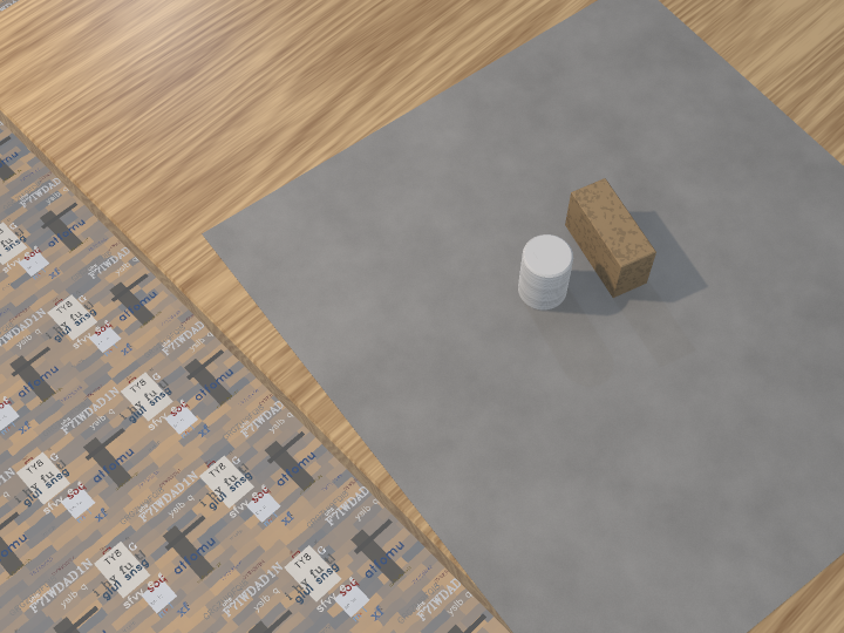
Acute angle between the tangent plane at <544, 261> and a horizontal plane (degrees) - 0 degrees
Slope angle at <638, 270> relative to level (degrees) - 90 degrees
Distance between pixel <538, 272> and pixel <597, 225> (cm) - 5.9 cm
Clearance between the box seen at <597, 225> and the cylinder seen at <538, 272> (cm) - 2.4 cm
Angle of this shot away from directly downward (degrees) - 29 degrees
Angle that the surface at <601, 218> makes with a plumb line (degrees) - 90 degrees
